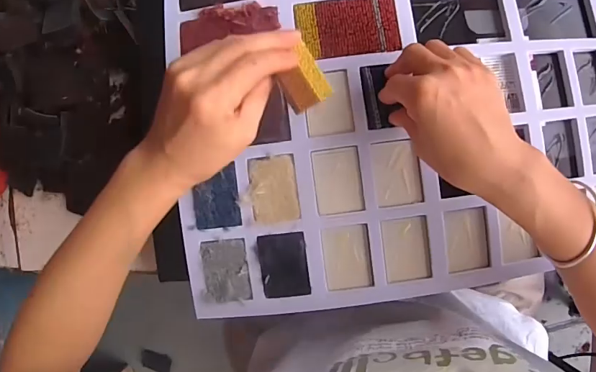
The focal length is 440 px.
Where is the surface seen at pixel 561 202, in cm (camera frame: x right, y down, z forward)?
(17.0, 1.3, 25.0)

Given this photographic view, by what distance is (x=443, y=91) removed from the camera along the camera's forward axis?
263mm

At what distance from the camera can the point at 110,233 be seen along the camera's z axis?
291 mm

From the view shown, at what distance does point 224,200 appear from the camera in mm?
363

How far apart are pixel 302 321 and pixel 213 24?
34.6 cm

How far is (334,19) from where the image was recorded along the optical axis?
0.353 m

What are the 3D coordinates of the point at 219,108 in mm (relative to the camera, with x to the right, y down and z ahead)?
(-47, -45, 257)

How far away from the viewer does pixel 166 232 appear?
373 millimetres

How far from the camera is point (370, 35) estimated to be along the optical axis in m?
0.351

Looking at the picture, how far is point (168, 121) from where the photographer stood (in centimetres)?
27.3

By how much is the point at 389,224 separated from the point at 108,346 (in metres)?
1.221

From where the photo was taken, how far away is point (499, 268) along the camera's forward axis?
0.346 m

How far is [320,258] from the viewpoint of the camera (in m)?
0.361

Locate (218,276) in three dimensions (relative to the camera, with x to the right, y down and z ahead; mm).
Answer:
(-67, 76, 363)
